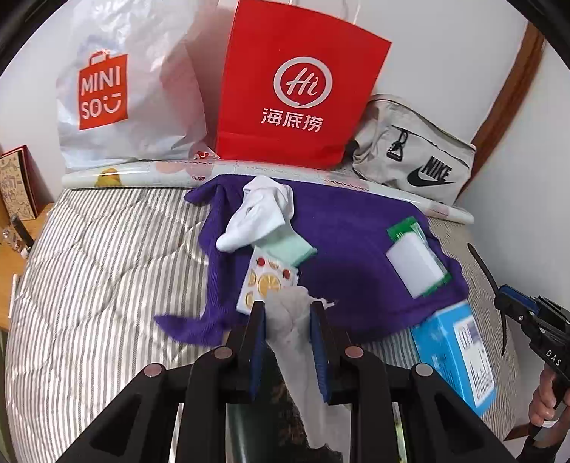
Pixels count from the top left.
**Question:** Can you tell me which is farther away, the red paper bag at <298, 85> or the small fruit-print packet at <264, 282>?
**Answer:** red paper bag

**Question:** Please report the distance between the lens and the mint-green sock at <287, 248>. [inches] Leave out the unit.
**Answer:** 10.6

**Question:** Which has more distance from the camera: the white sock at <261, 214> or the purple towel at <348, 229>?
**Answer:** purple towel

